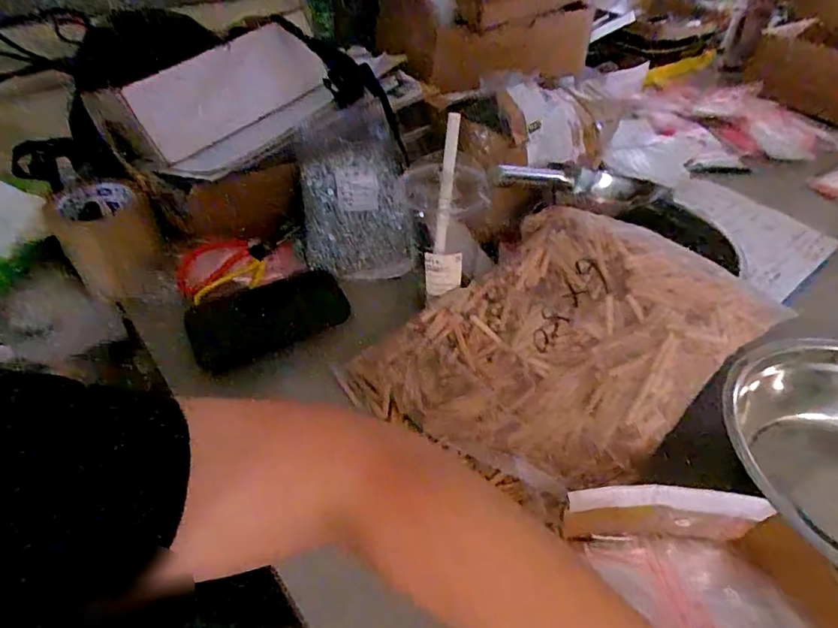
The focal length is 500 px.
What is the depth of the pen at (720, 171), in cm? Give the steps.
Edges: (690, 169), (751, 171)
Real span across the view ≈ 10.8 cm
Span in pixels = √((751 − 690)² + (171 − 169)²) = 61 px
Distance = focal length × real span ÷ span in pixels = 500 × 10.8 ÷ 61 = 88.5 cm
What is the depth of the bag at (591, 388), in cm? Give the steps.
Edges: (339, 379), (790, 313)
Real span across the view ≈ 43.6 cm
Span in pixels = √((790 − 339)² + (379 − 313)²) = 456 px
Distance = focal length × real span ÷ span in pixels = 500 × 43.6 ÷ 456 = 47.8 cm
